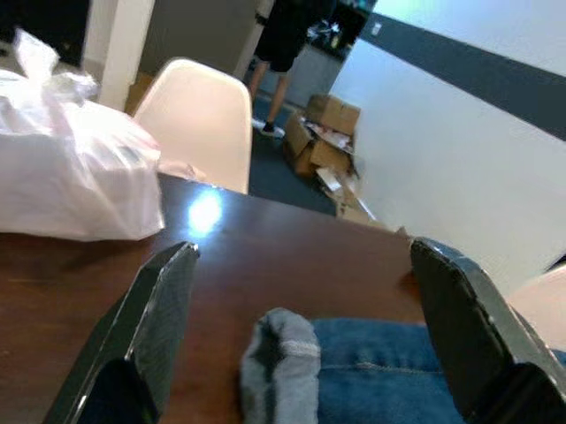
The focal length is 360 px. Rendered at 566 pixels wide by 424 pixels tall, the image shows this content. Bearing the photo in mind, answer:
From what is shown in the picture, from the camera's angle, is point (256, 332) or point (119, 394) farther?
point (256, 332)

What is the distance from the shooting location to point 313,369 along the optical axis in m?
0.292

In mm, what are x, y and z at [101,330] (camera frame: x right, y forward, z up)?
(-37, 72, -24)

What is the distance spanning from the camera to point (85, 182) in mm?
340

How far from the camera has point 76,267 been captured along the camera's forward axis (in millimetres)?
362

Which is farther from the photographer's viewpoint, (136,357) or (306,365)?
(306,365)

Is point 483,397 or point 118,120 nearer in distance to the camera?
point 483,397

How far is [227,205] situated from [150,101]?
61.4 centimetres

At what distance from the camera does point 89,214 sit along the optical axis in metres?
0.367

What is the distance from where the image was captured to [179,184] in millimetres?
568

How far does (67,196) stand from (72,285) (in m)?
0.086

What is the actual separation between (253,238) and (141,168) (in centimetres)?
21.5

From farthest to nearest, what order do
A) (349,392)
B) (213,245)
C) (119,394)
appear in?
(213,245) → (349,392) → (119,394)

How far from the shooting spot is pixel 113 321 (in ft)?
0.244

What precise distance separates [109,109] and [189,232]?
0.595ft

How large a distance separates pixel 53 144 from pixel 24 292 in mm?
134

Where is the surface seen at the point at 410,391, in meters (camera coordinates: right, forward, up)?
(0.103, 0.291, -0.148)

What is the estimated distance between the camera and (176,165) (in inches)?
43.09

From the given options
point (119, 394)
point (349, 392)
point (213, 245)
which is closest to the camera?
point (119, 394)

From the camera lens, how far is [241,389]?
32.6cm

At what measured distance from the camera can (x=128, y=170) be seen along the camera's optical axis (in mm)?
360

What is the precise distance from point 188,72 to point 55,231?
80.2 cm

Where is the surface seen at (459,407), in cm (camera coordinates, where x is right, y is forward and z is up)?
(3.9, 8.0, -4.4)
